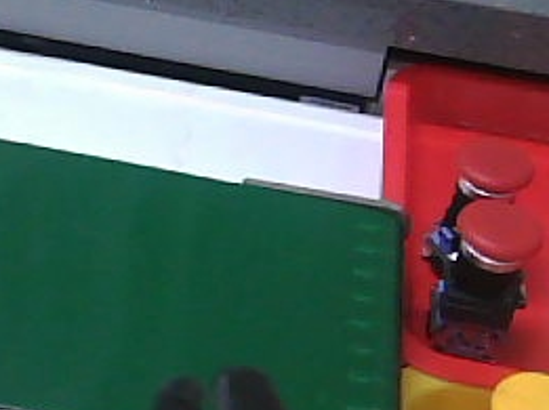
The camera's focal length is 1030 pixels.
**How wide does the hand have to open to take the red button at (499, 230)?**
Somewhere near 4cm.

